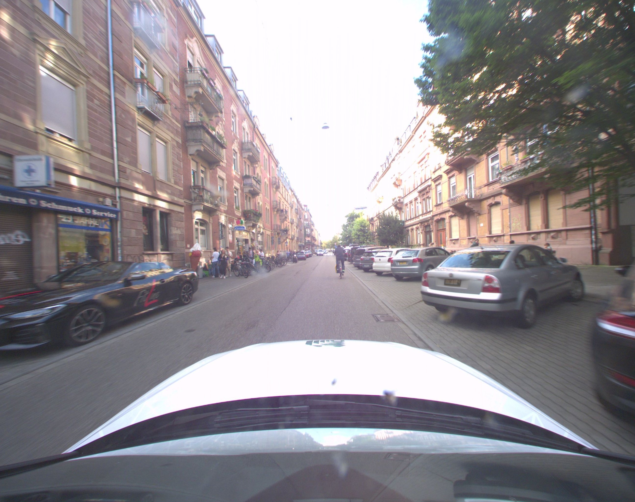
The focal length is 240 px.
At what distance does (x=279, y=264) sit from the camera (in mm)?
22291

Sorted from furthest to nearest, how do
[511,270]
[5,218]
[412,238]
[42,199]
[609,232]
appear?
1. [412,238]
2. [609,232]
3. [42,199]
4. [5,218]
5. [511,270]

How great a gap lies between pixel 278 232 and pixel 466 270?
33.0 m

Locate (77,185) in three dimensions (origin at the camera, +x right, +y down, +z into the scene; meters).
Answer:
(-8.05, -2.10, 7.83)

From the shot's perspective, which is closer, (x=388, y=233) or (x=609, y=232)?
(x=609, y=232)

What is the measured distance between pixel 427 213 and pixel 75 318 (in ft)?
96.7

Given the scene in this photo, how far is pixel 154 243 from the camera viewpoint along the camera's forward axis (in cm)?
1122

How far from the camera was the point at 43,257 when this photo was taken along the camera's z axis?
688cm

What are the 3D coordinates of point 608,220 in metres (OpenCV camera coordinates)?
(12.09, -1.22, 10.01)

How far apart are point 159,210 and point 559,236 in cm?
1987

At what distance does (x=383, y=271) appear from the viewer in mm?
12932

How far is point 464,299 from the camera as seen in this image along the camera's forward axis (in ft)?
13.8

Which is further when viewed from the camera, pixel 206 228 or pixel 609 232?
pixel 206 228

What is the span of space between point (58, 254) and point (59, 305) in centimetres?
531

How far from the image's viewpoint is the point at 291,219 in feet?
177

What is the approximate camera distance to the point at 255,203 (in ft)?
89.6

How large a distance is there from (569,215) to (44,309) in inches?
717

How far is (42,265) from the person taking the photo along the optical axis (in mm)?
6847

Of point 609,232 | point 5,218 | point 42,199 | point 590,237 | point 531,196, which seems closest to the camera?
point 5,218

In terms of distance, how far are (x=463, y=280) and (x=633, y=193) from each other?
589 centimetres

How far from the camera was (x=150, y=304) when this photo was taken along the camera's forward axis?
5.47m

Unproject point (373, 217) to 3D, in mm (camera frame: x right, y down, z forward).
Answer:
(13027, -7872, 59502)
